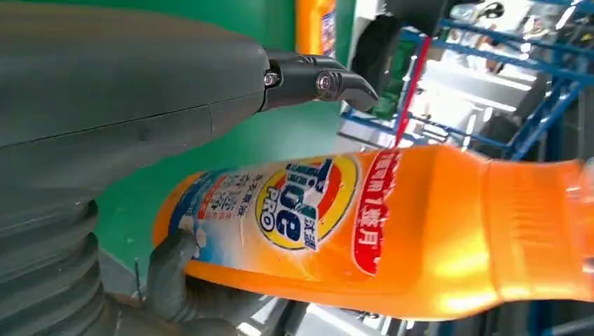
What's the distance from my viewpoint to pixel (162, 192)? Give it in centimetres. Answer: approx. 37.6 centimeters
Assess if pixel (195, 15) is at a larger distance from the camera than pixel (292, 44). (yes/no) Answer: no
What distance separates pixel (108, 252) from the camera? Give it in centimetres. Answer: approx. 32.6 centimeters
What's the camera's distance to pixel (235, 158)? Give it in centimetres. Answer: approx. 50.6 centimeters
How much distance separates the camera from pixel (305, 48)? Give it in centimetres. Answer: approx. 54.6 centimeters
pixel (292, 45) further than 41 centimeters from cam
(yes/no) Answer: yes
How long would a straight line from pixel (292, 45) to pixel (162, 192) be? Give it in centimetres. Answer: approx. 35.4 centimeters
